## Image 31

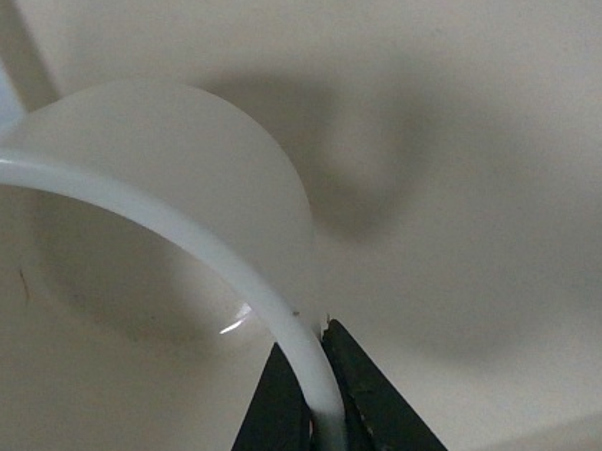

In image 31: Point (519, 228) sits 18.5 cm from the camera.
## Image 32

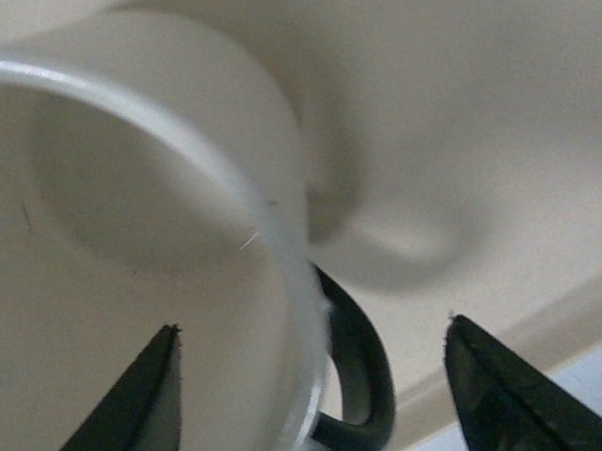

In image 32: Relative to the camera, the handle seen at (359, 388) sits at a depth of 12.8 cm.
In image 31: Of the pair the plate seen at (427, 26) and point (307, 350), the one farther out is the plate seen at (427, 26).
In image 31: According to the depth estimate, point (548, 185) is 18.1 cm from the camera.
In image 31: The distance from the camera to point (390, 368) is 19.8 cm.
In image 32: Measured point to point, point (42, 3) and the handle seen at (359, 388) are 12.9 cm apart.
